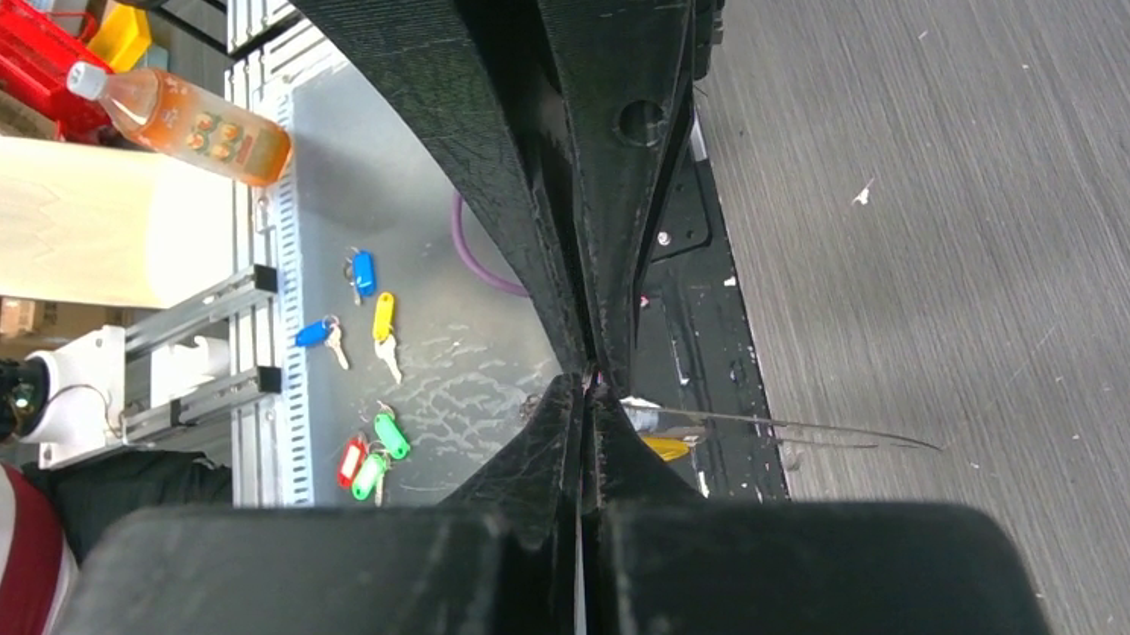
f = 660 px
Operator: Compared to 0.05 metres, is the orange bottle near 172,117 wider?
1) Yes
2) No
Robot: 1
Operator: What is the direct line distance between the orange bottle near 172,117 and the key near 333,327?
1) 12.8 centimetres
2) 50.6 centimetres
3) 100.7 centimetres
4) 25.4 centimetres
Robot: 4
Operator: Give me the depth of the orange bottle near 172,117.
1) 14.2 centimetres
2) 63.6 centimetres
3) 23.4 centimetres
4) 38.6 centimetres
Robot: 2
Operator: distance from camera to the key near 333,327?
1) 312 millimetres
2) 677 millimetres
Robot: 2
